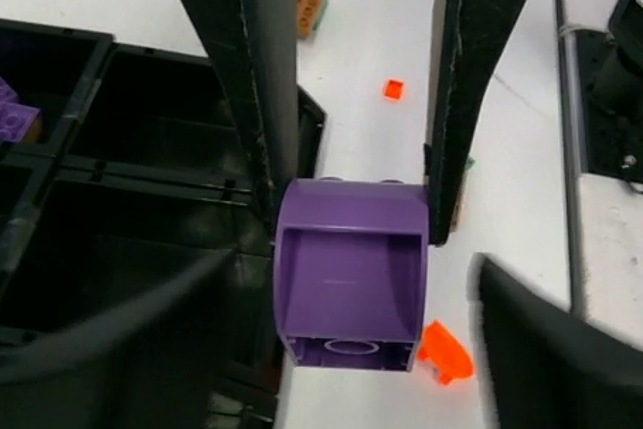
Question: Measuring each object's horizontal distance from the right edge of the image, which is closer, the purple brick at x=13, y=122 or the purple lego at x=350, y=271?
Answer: The purple lego.

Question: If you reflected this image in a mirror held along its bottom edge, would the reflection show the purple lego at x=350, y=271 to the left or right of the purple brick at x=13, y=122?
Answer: Right.

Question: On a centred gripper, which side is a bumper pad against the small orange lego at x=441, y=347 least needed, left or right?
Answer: Left.

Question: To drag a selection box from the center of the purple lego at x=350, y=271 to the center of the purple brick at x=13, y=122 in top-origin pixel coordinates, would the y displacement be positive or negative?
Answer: Negative.

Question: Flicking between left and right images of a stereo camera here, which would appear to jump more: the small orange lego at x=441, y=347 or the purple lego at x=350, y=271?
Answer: The purple lego.

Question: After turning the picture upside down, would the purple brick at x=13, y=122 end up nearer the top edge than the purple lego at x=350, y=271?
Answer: No.

